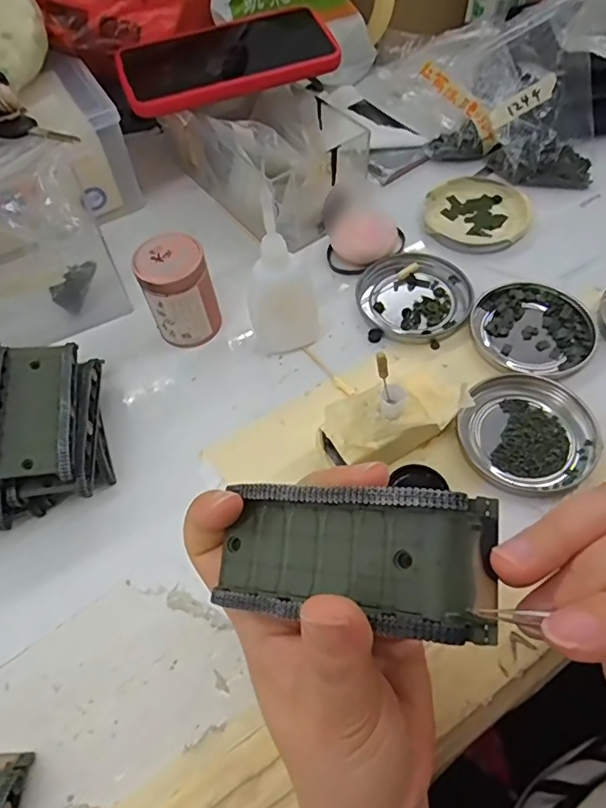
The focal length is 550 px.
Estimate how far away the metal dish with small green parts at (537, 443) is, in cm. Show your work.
Edges: (457, 436), (601, 436)
Physical size ≈ 8.5 cm
Size in pixels = 601 - 457 = 144 px
Depth = focal length · physical size / size in pixels = 550 · 8.5 / 144 = 32.5 cm
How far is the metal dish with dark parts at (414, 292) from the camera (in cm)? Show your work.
Edges: (355, 297), (474, 297)
Physical size ≈ 8.5 cm
Size in pixels = 474 - 355 = 119 px
Depth = focal length · physical size / size in pixels = 550 · 8.5 / 119 = 39.3 cm
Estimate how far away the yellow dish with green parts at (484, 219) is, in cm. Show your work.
Edges: (422, 214), (532, 214)
Physical size ≈ 8.6 cm
Size in pixels = 532 - 422 = 110 px
Depth = focal length · physical size / size in pixels = 550 · 8.6 / 110 = 43.0 cm
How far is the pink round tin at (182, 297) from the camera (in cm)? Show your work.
Edges: (161, 234), (194, 347)
Physical size ≈ 7.8 cm
Size in pixels = √((194 - 161)² + (347 - 234)²) = 118 px
Depth = focal length · physical size / size in pixels = 550 · 7.8 / 118 = 36.4 cm
